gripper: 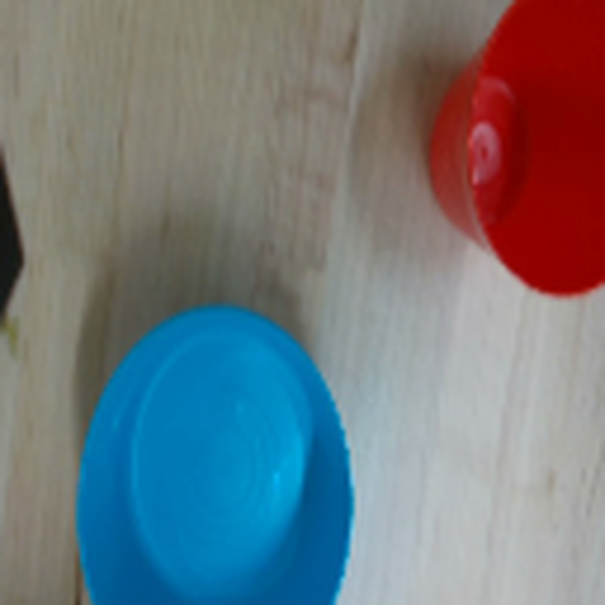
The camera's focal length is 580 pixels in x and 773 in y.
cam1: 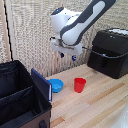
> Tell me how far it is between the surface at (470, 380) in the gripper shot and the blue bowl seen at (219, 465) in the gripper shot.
12.9 cm
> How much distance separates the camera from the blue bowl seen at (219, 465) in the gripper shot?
28.8 cm
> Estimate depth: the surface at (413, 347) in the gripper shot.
29.4 cm
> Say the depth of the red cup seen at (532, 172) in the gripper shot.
28.3 cm
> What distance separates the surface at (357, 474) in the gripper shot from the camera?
29.7 cm
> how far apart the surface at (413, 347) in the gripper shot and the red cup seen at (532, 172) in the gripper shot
8.5 cm
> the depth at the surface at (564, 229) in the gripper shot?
25.0 cm
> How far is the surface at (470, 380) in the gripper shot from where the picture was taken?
29.6 cm
